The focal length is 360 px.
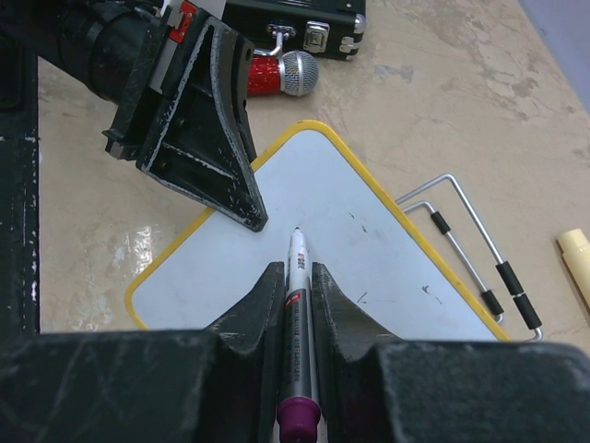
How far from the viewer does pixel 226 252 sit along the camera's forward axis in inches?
9.68

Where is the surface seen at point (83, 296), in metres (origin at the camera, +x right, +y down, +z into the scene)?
(-0.205, 0.065, 0.336)

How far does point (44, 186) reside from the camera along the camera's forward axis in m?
0.370

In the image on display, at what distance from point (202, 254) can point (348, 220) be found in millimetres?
104

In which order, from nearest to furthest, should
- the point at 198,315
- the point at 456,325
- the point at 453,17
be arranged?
the point at 456,325 < the point at 198,315 < the point at 453,17

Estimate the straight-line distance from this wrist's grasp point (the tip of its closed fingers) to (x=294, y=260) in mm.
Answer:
9

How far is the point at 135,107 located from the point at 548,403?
22.2 cm

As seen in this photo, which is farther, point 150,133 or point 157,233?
point 157,233

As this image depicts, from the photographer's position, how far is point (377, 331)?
0.081 metres

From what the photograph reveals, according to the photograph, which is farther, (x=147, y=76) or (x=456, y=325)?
(x=456, y=325)

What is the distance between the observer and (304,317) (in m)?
0.114

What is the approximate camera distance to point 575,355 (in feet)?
0.108

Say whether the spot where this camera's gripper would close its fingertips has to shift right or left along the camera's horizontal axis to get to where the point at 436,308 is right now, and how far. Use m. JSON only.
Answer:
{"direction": "right", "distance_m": 0.083}

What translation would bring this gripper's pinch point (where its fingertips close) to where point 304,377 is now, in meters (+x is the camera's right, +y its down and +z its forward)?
(0.002, 0.020, -0.059)

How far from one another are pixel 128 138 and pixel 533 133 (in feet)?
1.624

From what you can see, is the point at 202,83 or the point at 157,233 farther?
the point at 157,233

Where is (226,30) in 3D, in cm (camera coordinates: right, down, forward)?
(-4.2, -10.8, 19.8)

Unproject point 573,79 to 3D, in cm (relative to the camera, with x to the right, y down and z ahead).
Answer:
(40.0, -21.7, 52.8)

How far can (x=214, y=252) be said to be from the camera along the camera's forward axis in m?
0.248

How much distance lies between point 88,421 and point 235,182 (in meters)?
0.204

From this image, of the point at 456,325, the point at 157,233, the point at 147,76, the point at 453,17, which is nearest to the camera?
the point at 147,76

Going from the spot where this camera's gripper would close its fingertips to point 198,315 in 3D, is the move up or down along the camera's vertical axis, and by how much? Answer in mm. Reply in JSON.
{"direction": "down", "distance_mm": 44}

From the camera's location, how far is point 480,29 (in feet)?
1.779

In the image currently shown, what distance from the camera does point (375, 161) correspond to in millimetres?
431

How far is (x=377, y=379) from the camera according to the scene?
39 mm

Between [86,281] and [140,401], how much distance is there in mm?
369

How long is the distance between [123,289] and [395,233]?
265mm
